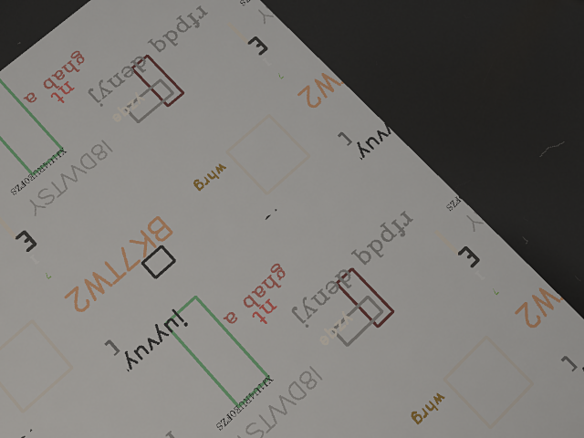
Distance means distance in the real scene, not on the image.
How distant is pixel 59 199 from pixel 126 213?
0.03m

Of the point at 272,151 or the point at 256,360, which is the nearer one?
the point at 256,360

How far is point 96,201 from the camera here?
0.30 meters

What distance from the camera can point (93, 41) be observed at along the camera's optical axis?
320 mm

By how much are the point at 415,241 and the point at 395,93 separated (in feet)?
0.23

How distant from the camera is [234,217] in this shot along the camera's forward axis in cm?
30.3

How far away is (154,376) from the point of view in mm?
287

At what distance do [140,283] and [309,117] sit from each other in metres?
0.10

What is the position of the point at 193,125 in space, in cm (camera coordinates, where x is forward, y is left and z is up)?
(31.2, 4.4, 4.2)

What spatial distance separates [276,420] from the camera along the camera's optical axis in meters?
0.28

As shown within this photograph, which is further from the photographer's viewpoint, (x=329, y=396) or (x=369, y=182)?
(x=369, y=182)

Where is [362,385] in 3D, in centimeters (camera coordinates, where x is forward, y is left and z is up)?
(28.7, -2.9, -6.9)

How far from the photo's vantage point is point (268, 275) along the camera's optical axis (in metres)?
0.30

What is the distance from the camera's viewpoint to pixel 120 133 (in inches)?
12.23

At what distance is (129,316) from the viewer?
0.959 ft

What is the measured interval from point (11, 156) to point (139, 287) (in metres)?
0.08

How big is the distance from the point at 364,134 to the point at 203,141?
7.2 cm

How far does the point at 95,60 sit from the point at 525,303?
22.0cm

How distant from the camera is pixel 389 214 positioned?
0.30m

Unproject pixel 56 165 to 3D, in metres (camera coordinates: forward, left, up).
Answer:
(0.307, 0.104, 0.024)
